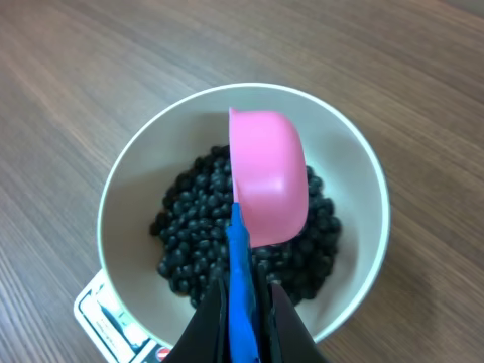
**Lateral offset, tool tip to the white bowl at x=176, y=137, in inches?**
left 2.1 in

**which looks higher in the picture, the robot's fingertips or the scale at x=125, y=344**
the robot's fingertips

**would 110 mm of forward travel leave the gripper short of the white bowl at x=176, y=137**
yes

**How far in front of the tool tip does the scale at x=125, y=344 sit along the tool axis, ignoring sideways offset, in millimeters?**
103 mm

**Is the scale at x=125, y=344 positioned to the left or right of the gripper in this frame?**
left

